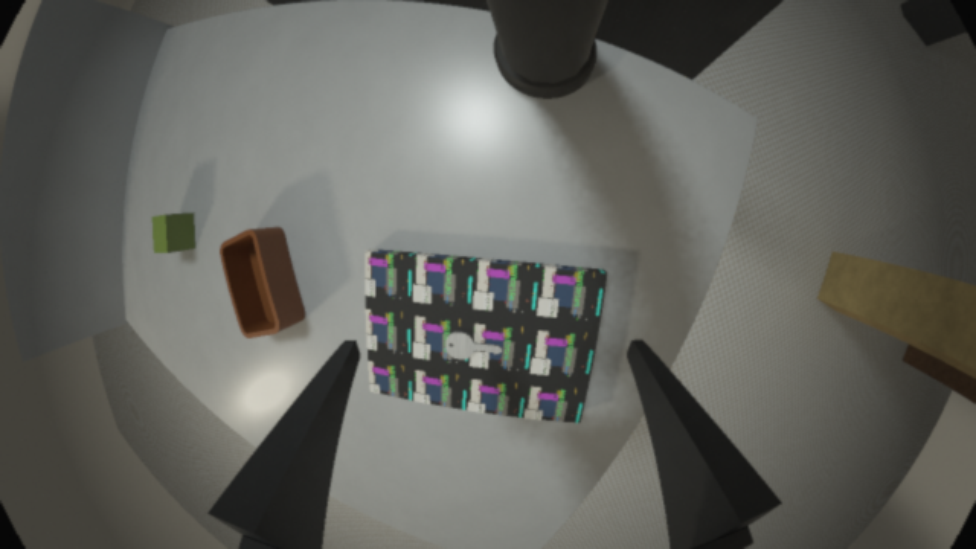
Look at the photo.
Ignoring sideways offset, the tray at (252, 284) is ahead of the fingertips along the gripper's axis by 189 millimeters.
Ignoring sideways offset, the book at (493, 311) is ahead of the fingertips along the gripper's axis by 136 millimeters.
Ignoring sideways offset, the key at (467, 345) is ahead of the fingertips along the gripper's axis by 124 millimeters.
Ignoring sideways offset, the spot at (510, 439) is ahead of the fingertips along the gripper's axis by 93 millimeters.
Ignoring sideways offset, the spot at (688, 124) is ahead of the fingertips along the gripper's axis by 190 millimeters.
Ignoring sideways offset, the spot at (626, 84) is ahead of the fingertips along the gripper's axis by 211 millimeters.
